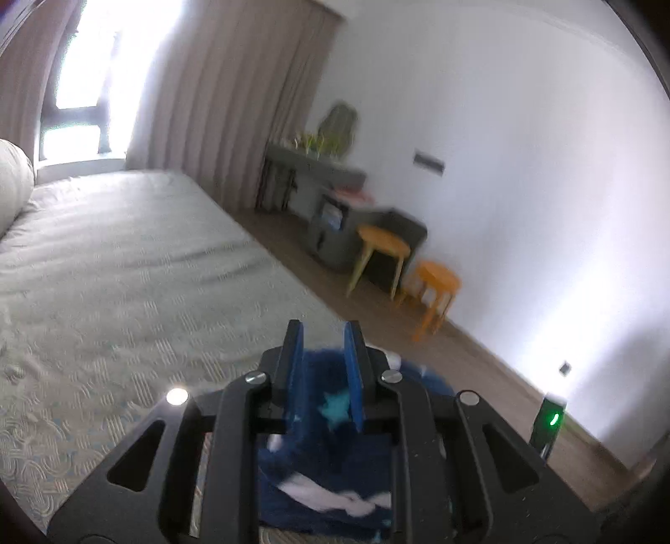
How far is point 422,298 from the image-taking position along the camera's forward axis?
205.3 centimetres

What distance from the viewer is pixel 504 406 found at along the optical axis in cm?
124.0

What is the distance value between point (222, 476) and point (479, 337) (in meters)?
2.182

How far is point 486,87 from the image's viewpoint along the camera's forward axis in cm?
132.9

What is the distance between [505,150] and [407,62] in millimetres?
1175

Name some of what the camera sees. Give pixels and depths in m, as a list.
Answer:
- bed [125, 259]: 0.515 m

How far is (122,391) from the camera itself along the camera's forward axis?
257 millimetres

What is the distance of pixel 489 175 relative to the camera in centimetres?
152.9

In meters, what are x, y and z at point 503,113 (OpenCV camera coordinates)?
(1.322, -1.138, 1.314)

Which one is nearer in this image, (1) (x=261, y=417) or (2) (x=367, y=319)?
(1) (x=261, y=417)

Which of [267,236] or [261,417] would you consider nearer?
[261,417]

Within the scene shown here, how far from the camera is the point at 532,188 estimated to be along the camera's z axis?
4.324ft

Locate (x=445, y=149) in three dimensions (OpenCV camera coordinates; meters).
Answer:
(0.938, -0.918, 1.714)

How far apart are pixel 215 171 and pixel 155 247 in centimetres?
184.5

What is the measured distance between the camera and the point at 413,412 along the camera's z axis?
2.47 inches

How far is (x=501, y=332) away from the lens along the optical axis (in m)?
1.619

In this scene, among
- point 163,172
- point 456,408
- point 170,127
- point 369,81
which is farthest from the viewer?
point 369,81

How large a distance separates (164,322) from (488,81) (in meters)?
2.370
